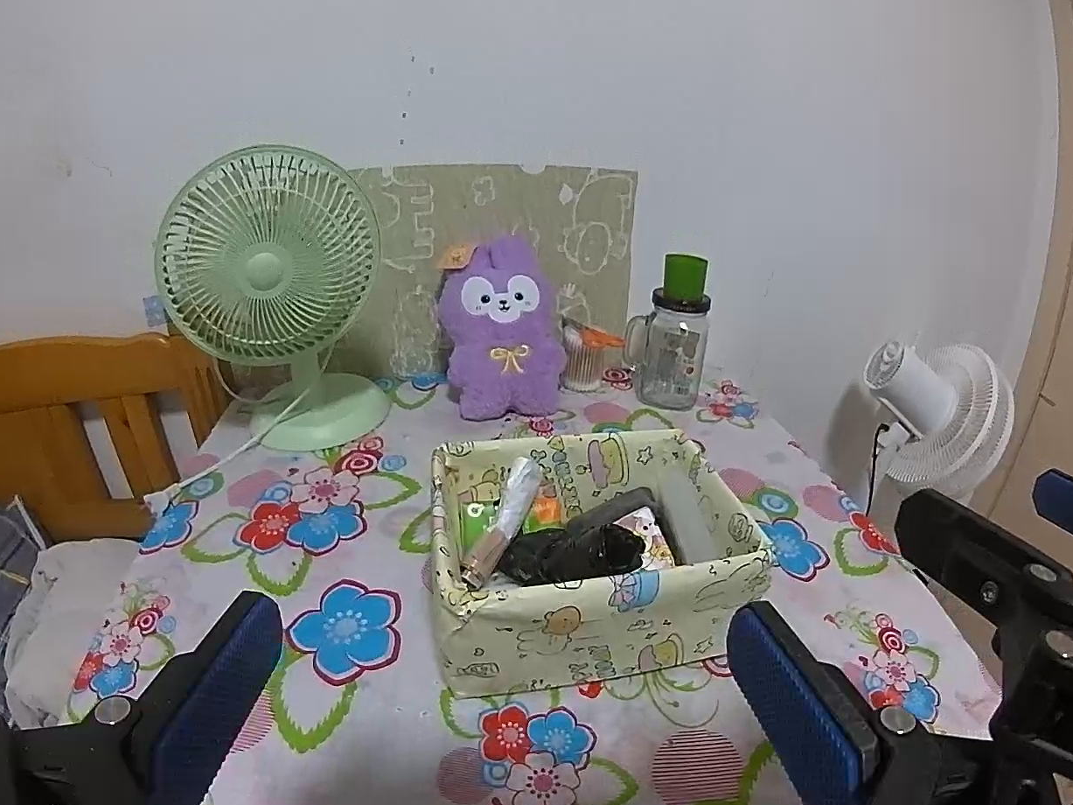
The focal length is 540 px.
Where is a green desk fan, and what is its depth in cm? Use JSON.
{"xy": [268, 243], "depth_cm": 40.8}
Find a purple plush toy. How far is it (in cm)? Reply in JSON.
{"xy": [497, 303], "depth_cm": 60.1}
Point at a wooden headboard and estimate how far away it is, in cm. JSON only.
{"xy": [45, 449], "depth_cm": 66.2}
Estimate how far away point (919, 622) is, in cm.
32.9
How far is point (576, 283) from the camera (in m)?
0.69
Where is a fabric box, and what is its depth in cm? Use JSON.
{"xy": [502, 639], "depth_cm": 27.0}
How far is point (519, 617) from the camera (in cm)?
26.0
